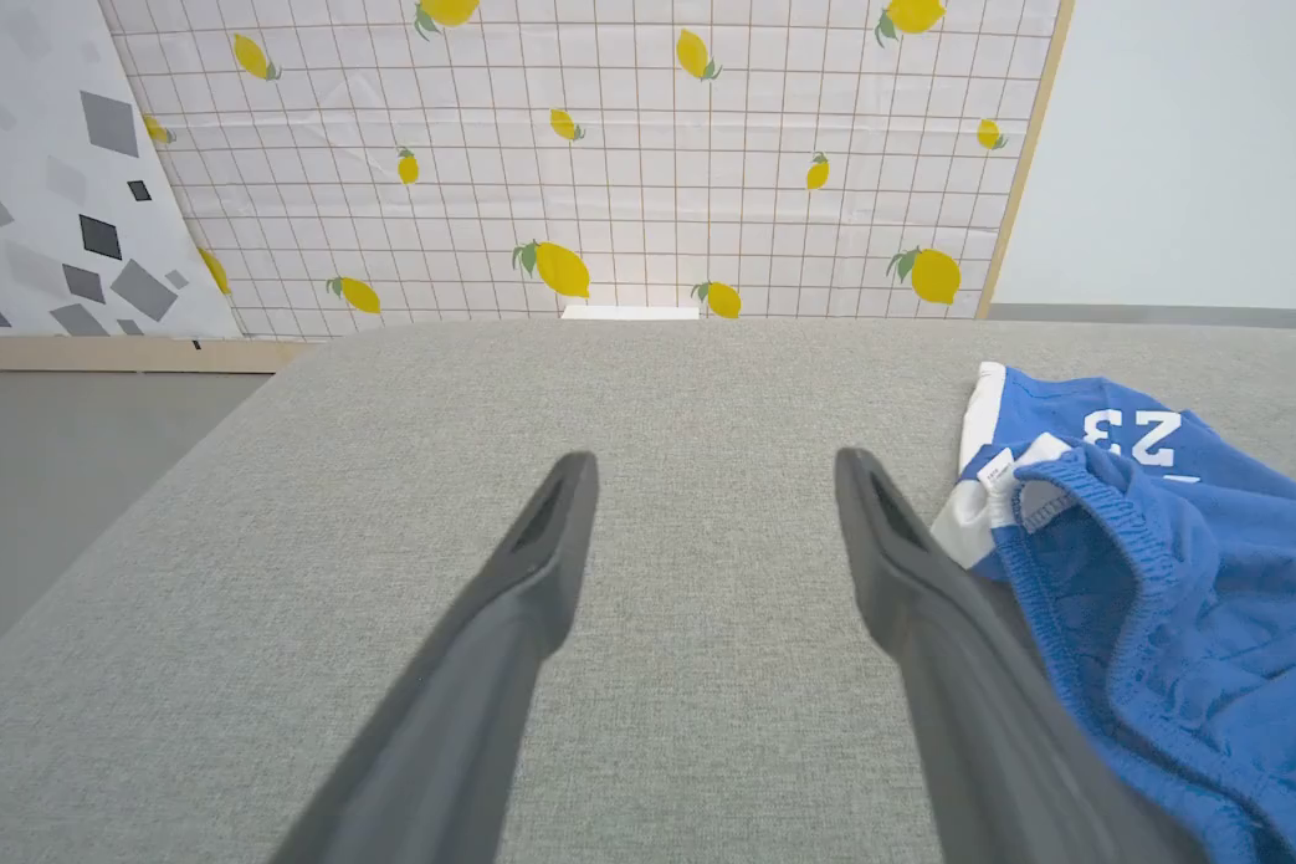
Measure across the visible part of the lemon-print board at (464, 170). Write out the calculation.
Real size: about 122.5 cm
Opposite edges: (167, 170), (1017, 170)
Size in the image = 1017 - 167 = 850 px
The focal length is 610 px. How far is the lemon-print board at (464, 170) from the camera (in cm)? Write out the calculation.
Distance = focal length * real size / size in the image = 610 * 122.5 / 850 = 87.9 cm
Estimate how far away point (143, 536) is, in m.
0.292
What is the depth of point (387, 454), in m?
0.327
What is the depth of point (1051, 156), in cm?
100.7
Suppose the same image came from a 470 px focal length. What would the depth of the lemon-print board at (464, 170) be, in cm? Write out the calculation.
Distance = focal length * real size / size in the image = 470 * 122.5 / 850 = 67.7 cm
